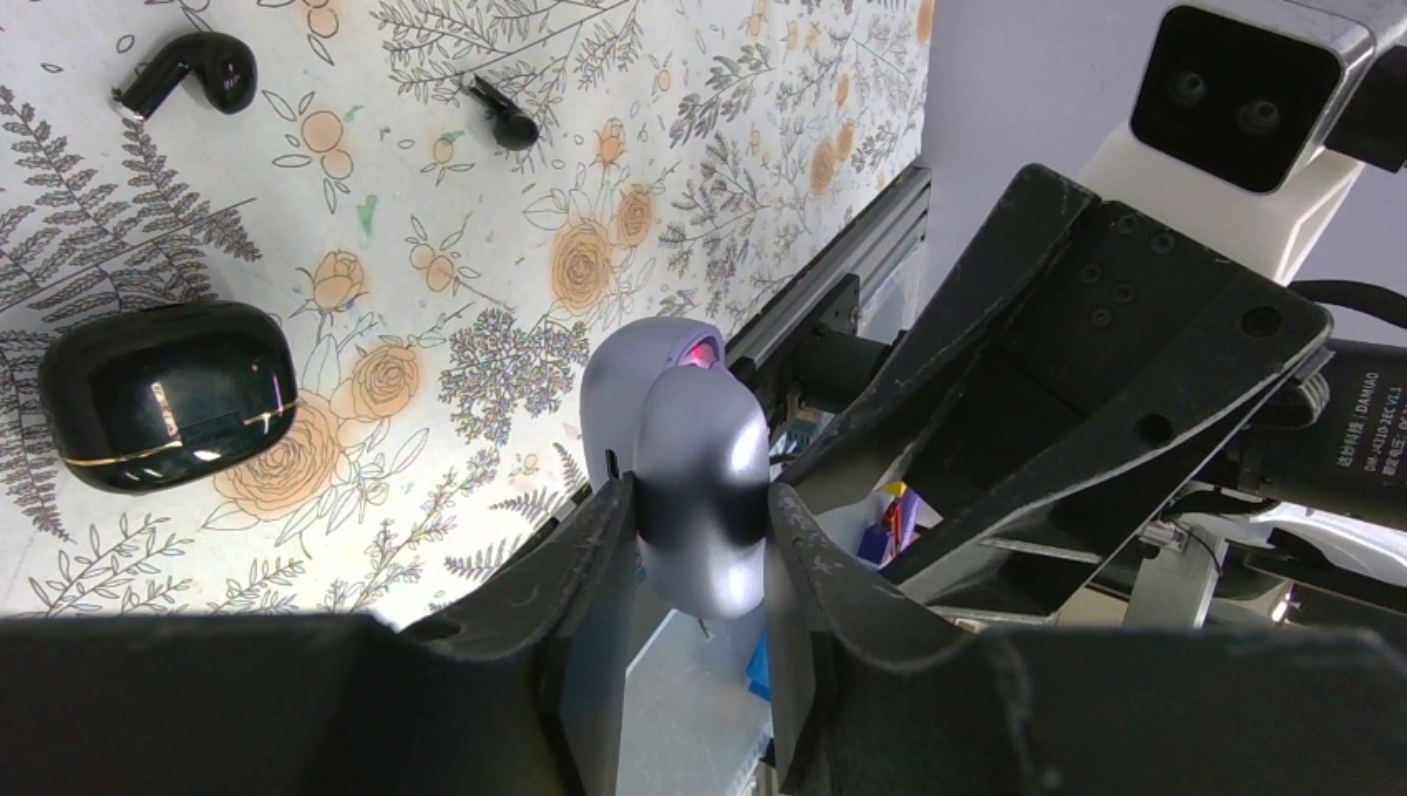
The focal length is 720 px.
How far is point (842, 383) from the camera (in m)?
0.53
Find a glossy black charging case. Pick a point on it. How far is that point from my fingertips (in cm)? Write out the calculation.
Where the fingertips would meet: at (696, 495), depth ~ 14.9 cm
Glossy black charging case: at (168, 393), depth ~ 16.9 cm
Ahead = object depth - fingertip depth = 16.9 - 14.9 = 2.0 cm
Right of the fingertips ~ -12.7 cm
Down from the fingertips ~ -2.2 cm
Total distance = sqrt(ahead**2 + right**2 + down**2) = sqrt(2.0**2 + (-12.7)**2 + (-2.2)**2) = 13.0 cm
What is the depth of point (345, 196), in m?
0.22
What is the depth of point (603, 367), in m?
0.15
